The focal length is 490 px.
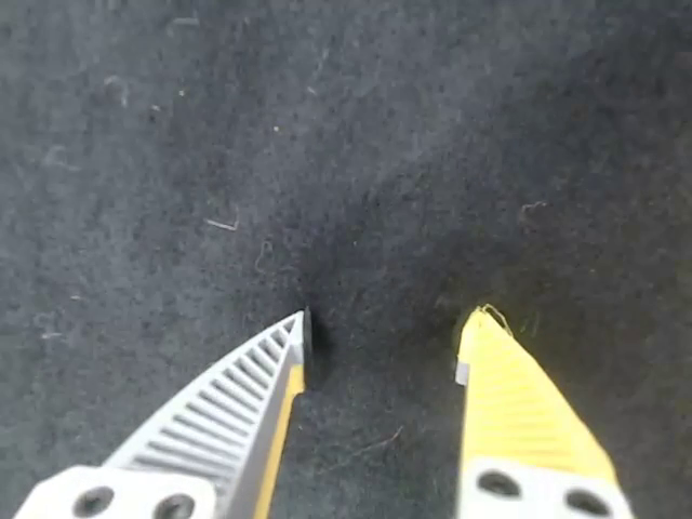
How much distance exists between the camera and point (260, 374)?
0.100 metres

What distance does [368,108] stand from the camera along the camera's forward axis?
0.350 feet

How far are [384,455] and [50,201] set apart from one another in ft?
0.345

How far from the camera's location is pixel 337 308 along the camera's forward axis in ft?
0.396

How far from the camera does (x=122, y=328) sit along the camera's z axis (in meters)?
0.122

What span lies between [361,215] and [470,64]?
3.9cm

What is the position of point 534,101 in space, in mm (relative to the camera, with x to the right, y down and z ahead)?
(43, -33, 106)

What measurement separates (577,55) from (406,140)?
3.9cm

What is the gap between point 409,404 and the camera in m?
0.129

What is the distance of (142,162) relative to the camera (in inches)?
4.33

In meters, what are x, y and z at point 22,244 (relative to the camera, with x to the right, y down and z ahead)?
(-0.073, -0.002, 0.116)

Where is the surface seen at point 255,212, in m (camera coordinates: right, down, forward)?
(-0.018, -0.009, 0.113)

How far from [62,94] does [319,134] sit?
56mm

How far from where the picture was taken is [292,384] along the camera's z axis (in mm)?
107

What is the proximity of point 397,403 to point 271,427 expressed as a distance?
0.045 meters

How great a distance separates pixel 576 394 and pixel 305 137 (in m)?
0.095

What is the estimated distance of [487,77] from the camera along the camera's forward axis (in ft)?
0.343

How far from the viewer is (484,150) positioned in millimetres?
109
